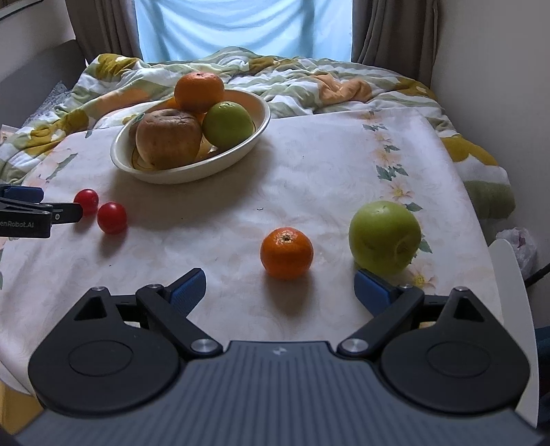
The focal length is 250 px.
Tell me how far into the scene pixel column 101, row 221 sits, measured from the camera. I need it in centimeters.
19.6 centimeters.
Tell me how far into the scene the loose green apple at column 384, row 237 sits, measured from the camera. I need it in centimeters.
15.2 centimeters.
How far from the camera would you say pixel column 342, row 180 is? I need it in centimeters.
24.7 centimeters.
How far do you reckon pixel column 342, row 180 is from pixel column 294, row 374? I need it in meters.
0.218 meters.
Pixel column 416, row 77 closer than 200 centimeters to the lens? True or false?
True.
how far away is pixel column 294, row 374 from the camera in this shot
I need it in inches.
1.9 inches.
